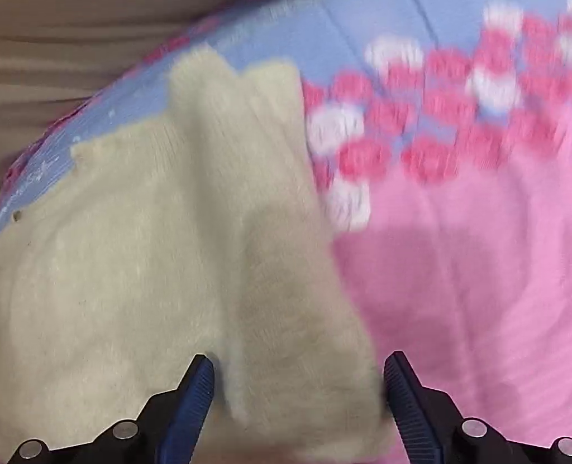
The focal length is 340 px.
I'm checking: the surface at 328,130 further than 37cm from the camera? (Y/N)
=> N
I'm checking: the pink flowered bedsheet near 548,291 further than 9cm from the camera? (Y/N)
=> Y
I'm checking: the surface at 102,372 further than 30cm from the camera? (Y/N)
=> N
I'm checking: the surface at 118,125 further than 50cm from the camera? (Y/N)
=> N
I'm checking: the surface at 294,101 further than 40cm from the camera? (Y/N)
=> N
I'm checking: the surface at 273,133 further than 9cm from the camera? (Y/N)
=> Y
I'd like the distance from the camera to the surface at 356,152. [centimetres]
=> approximately 17.4cm
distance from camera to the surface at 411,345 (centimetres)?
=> approximately 13.0cm
